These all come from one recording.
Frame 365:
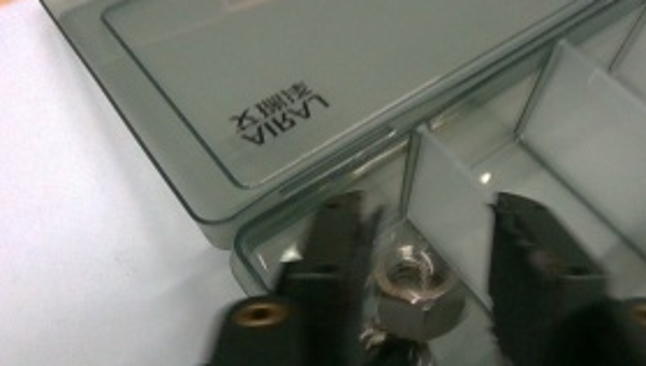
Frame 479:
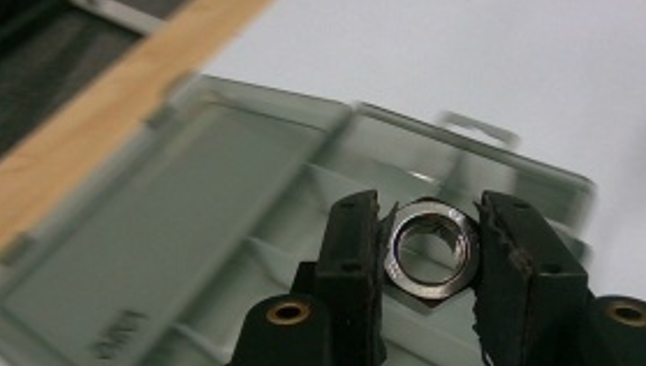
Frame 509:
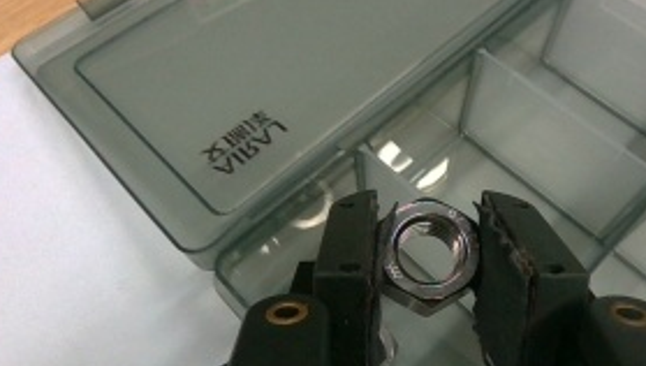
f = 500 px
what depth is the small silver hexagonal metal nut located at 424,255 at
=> about 6.0 inches
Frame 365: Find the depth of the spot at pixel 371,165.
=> about 4.8 inches
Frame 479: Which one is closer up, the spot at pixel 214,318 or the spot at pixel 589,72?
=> the spot at pixel 214,318
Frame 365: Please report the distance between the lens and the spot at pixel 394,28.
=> about 7.2 inches
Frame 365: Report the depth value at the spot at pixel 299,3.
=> about 7.5 inches
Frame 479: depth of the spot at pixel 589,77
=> about 12.2 inches
